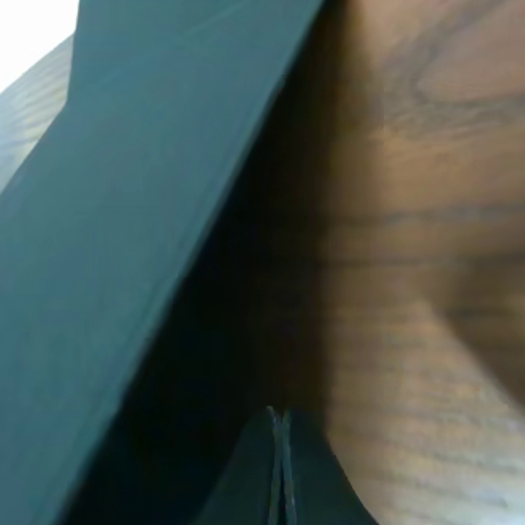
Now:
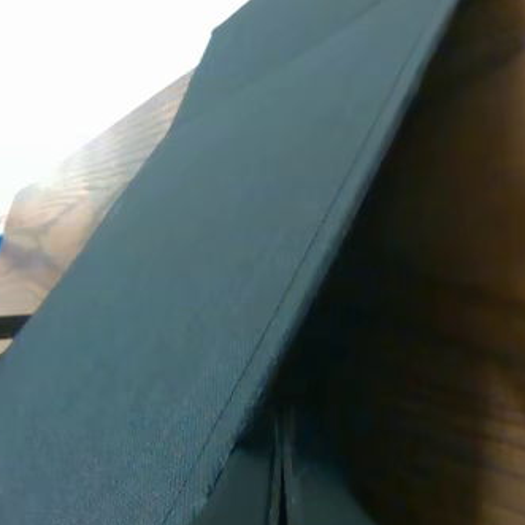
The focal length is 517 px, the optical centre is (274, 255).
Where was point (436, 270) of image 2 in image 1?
[250, 204]
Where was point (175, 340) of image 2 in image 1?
[41, 278]
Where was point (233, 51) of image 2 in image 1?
[85, 34]
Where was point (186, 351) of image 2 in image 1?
[49, 283]
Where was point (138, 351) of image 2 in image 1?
[13, 294]
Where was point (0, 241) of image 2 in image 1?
out of view
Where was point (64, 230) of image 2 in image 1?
out of view
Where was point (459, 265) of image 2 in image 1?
[264, 198]
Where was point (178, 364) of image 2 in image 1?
[44, 293]
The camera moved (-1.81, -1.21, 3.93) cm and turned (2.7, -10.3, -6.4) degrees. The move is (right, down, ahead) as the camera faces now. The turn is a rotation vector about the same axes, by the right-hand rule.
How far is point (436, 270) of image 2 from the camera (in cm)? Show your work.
Same point in image 1: (250, 204)
Lens distortion: small
With the camera's turn undone = (250, 204) rotated by (-2.7, 10.3, 6.4) degrees = (348, 231)
Disparity in x = 348 - 436 = -88 px
Pixels from centre = 348 - 274 = 74 px
Depth = (focal length * move right - pixels from centre * move ahead) / disparity = (517 * (-1.81) - 74 * 3.93) / (-88) = (-935.77 - 290.82) / (-88) = -1226.59 / (-88) = 13.9 cm
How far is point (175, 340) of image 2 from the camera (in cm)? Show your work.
Same point in image 1: (41, 278)
Lens distortion: small
With the camera's turn undone = (41, 278) rotated by (-2.7, 10.3, 6.4) degrees = (143, 281)
Disparity in y = 281 - 340 = -59 px
Pixels from centre = 281 - 255 = 26 px
Depth = (focal length * move down - pixels from centre * move ahead) / disparity = (517 * (-1.21) - 26 * 3.93) / (-59) = (-625.57 - 102.18) / (-59) = -727.75 / (-59) = 12.3 cm
